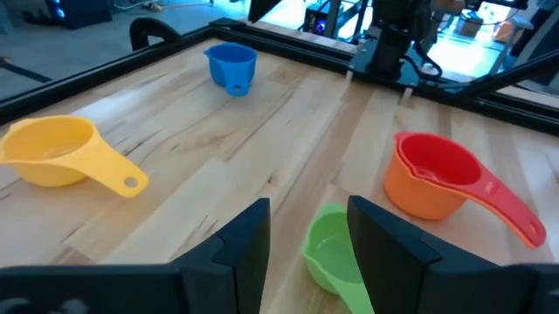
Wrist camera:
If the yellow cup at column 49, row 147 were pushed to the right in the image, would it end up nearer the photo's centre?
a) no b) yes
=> b
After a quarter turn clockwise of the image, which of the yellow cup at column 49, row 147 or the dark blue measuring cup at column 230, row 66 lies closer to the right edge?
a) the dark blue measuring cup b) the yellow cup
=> a
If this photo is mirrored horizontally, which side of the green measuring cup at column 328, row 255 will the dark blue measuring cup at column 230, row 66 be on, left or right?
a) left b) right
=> b
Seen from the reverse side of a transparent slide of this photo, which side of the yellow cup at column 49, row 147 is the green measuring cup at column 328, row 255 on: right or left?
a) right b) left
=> b
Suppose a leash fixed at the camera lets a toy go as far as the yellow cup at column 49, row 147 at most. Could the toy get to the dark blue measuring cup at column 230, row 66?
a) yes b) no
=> b
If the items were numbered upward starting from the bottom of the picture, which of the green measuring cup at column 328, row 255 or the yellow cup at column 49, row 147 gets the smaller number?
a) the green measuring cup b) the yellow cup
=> a
